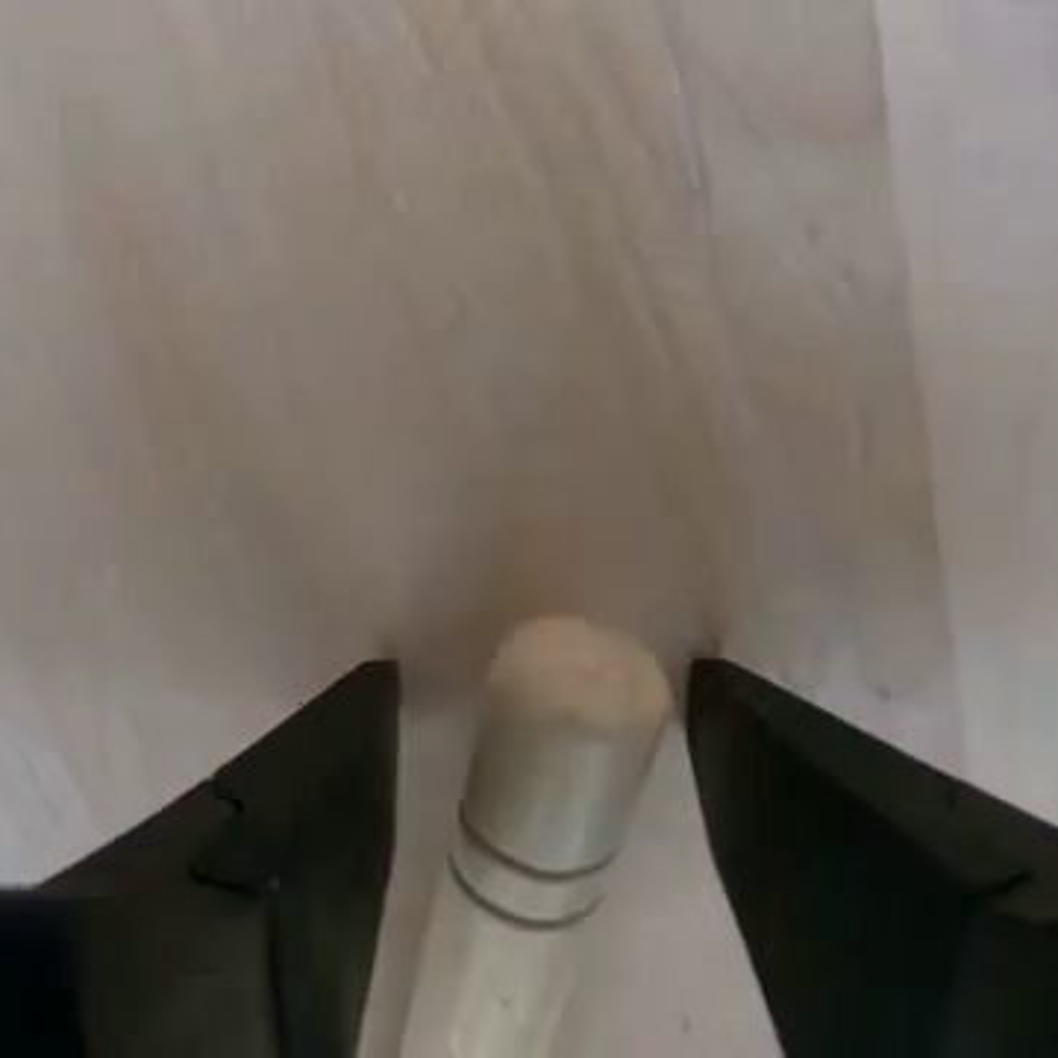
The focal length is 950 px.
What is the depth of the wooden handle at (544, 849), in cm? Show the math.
Actual size ~ 1.7 cm
Edges: (460, 829), (606, 864)
Apparent size = sqrt((606 - 460)**2 + (864 - 829)**2) = 150 px
Distance = focal length * actual size / apparent size = 950 * 1.7 / 150 = 10.8 cm
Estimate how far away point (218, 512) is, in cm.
11.0
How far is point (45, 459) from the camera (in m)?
0.109
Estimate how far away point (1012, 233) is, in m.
0.091
